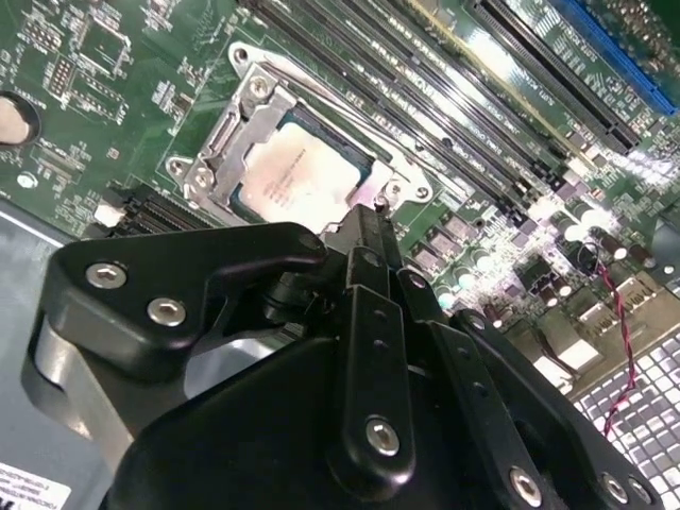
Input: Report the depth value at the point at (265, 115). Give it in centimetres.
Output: Looks like 16.8 centimetres.
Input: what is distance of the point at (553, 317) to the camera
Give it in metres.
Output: 0.215 metres from the camera.
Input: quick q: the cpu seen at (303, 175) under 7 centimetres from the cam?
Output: No
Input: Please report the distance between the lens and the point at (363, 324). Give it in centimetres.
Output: It's roughly 8.7 centimetres from the lens.
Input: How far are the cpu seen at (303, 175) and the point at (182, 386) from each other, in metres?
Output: My estimate is 0.122 metres.
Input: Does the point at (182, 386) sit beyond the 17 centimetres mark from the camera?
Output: No
